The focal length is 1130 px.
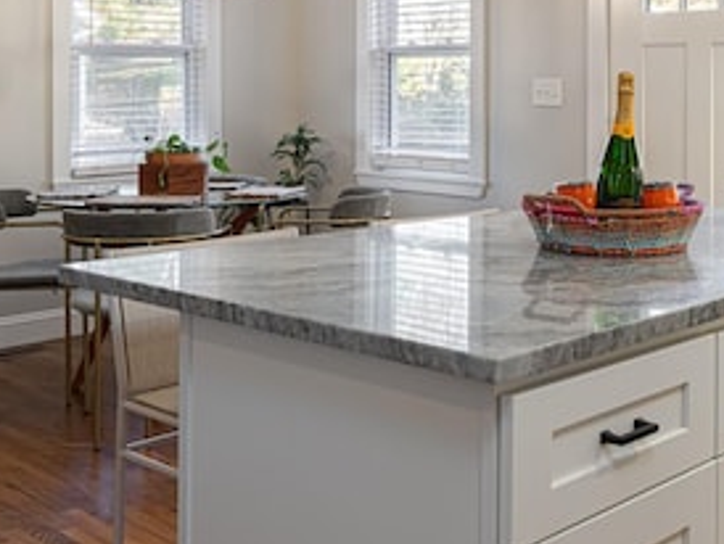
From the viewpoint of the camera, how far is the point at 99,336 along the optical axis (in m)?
4.14

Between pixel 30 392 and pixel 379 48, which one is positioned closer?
pixel 30 392

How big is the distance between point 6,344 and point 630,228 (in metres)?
4.25

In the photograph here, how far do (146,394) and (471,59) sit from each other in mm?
3515

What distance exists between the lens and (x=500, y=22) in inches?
211

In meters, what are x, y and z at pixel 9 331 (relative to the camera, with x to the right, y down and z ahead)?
(-1.63, 0.26, 5.62)

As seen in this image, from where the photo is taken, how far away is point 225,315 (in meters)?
1.63

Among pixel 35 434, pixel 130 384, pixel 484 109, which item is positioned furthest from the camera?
pixel 484 109

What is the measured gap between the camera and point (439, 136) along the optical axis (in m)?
5.80

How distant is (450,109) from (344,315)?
4.32 m

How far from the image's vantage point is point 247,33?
6267mm

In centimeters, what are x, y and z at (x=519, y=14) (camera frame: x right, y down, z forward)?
(75, -123, 527)

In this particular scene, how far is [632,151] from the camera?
2067 mm

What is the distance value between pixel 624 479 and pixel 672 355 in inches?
7.4

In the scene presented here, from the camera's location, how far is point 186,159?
14.9 feet

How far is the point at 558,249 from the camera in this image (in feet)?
6.76

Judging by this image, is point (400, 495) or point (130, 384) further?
point (130, 384)

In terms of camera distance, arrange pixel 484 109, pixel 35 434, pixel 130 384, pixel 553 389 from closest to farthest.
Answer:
pixel 553 389 < pixel 130 384 < pixel 35 434 < pixel 484 109

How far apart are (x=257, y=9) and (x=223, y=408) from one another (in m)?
4.86

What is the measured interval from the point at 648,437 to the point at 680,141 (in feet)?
11.1

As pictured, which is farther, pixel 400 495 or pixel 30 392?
pixel 30 392

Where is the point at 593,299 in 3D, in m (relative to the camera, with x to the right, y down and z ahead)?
(0.33, 0.04, 1.61)

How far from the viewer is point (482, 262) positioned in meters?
1.99
